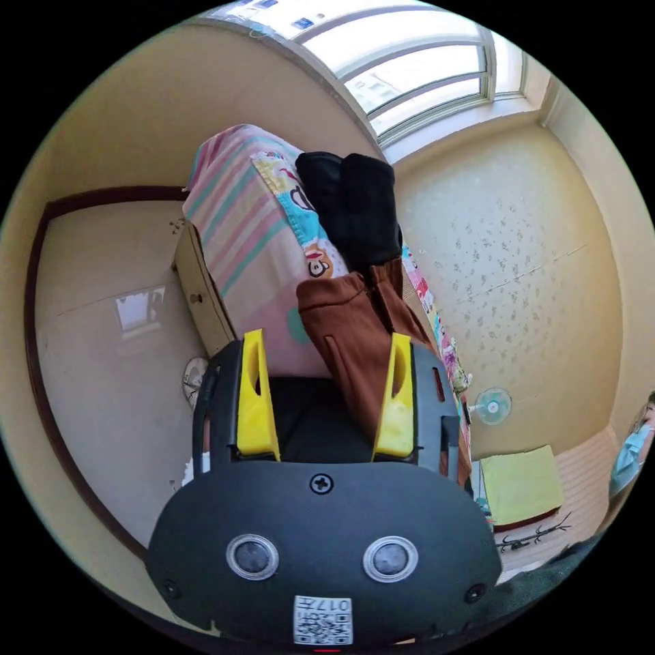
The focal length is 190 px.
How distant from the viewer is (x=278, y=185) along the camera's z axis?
327mm

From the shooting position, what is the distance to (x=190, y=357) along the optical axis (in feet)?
2.242

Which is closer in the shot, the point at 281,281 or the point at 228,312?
the point at 281,281

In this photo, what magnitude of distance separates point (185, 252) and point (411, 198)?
2183mm

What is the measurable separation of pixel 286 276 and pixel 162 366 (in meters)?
0.684

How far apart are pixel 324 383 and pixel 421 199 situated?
7.428 ft

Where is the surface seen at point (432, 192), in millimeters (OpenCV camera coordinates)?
(1111, -1533, 1556)

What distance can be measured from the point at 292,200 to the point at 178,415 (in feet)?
2.720

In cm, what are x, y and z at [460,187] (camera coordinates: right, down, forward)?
(137.8, -155.2, 138.2)

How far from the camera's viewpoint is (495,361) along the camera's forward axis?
5.444 feet

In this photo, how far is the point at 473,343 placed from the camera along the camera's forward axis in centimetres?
176.3

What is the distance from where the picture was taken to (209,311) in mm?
603

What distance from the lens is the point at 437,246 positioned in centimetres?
172.1

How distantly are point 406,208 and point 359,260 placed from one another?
77.78 inches

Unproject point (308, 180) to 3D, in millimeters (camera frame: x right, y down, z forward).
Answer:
(-54, -372, 374)

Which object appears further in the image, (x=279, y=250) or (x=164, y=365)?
(x=164, y=365)

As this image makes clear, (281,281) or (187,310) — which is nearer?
(281,281)

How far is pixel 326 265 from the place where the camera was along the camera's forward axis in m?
0.357

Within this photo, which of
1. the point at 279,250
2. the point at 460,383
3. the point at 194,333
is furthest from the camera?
the point at 460,383

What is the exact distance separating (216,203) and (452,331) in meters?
2.236

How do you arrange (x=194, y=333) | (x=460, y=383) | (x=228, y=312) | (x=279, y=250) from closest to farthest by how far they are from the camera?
(x=279, y=250) < (x=228, y=312) < (x=194, y=333) < (x=460, y=383)

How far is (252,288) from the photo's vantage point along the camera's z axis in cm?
41.1

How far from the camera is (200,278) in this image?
1.883 feet
